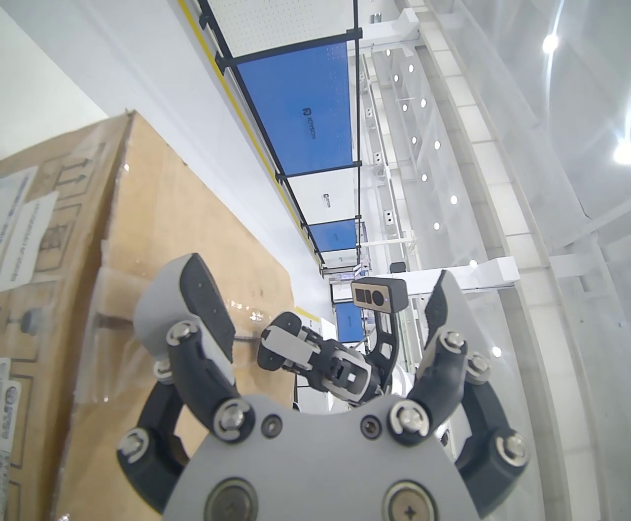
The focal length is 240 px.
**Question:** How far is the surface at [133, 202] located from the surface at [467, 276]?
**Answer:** 9.05m

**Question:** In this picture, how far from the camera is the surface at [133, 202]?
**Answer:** 0.13m

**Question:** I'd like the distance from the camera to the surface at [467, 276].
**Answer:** 7.71m

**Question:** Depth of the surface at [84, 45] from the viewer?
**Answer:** 0.77m

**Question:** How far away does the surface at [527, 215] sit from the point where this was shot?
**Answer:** 7.60m

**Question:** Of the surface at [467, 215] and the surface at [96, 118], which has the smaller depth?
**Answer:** the surface at [96, 118]

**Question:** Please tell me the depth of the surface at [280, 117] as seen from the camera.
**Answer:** 2.42m

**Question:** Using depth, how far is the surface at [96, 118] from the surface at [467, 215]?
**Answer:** 9.99m

